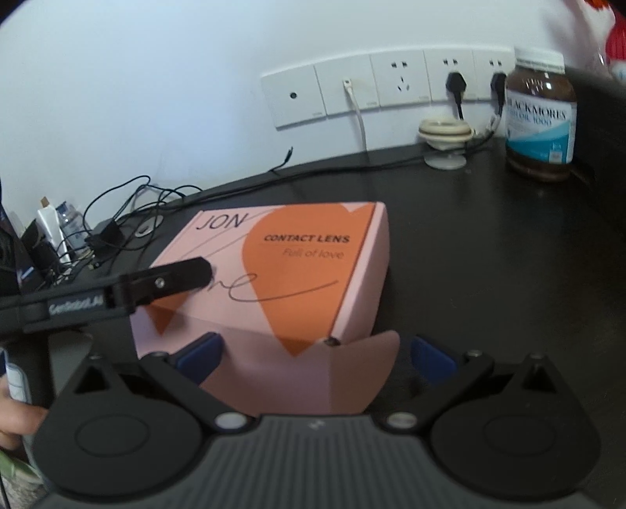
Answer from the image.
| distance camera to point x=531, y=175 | 25.9 centimetres |
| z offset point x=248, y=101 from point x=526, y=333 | 24.8 centimetres |
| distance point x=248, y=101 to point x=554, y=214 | 44.3 centimetres |
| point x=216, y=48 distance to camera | 33.5 centimetres |
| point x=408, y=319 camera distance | 18.5 centimetres |
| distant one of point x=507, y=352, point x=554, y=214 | Point x=554, y=214 |
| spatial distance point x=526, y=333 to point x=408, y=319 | 8.3 centimetres |
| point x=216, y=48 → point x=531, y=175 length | 47.5 centimetres |
